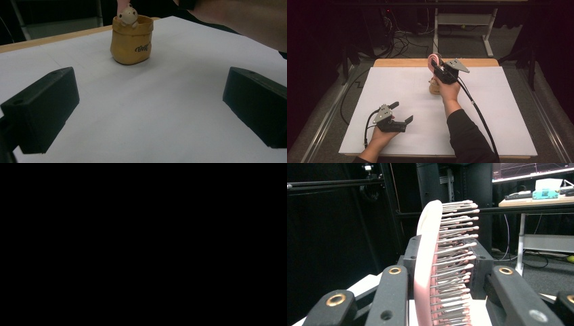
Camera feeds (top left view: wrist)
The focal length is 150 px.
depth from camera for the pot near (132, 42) roughly 26.3 cm
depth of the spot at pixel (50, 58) roughly 29.1 cm
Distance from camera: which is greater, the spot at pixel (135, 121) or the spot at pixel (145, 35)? the spot at pixel (145, 35)
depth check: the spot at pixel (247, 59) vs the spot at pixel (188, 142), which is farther the spot at pixel (247, 59)
